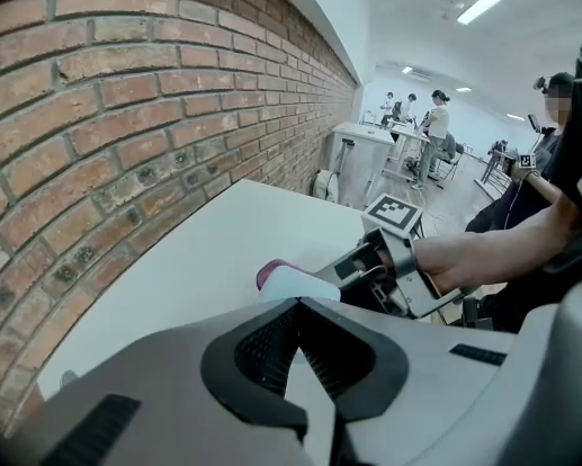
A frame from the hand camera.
Of pixel x=289, y=84 and pixel x=417, y=80, which has the smaller depth? Answer in a sentence.
Answer: Comparing pixel x=289, y=84 with pixel x=417, y=80, the nearer to the camera is pixel x=289, y=84.
what depth is pixel x=262, y=151 at
Answer in a sentence.
Answer: The camera sees pixel x=262, y=151 at a depth of 65.8cm.
In this picture, how far from the camera is pixel x=198, y=176? Answer in a sentence.
Answer: Seen from the camera, pixel x=198, y=176 lies at a depth of 41.2cm.
With pixel x=430, y=211 as zero, what's the depth of pixel x=426, y=184? Answer in a sentence.
Answer: Pixel x=426, y=184 is farther from the camera than pixel x=430, y=211 by 56.6cm.
How far are pixel x=262, y=151 and pixel x=417, y=80 from each other? Answer in a sentence.
Answer: The real-world distance between pixel x=262, y=151 and pixel x=417, y=80 is approximately 438.1cm.
Determine whether pixel x=162, y=217 is positioned at a distance of less than 50cm from the camera.
Answer: yes
Report the point-to-point distance between pixel x=162, y=217 and pixel x=430, y=211. Answer in a sentence.
Answer: Pixel x=162, y=217 and pixel x=430, y=211 are 285.2cm apart.
How far are pixel x=198, y=176 and pixel x=289, y=84 from each other? Answer in a sentence.
Answer: Measured in 3D, the distance from pixel x=198, y=176 to pixel x=289, y=84 is 64.4cm.
